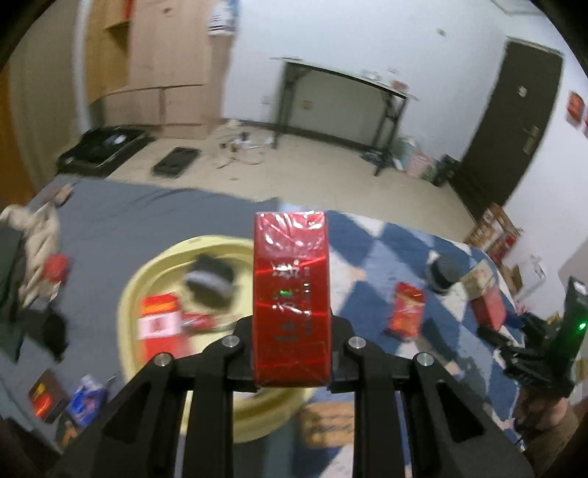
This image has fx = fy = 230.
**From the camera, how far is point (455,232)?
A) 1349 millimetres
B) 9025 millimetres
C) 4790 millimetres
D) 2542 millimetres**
A) 1349 millimetres

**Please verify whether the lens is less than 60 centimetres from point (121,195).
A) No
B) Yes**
B) Yes

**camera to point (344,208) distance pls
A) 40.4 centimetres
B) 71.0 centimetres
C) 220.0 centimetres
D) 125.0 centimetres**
D) 125.0 centimetres

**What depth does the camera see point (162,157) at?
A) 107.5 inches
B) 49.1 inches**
B) 49.1 inches

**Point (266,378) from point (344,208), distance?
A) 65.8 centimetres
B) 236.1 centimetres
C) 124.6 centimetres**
C) 124.6 centimetres

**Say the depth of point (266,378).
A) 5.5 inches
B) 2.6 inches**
B) 2.6 inches

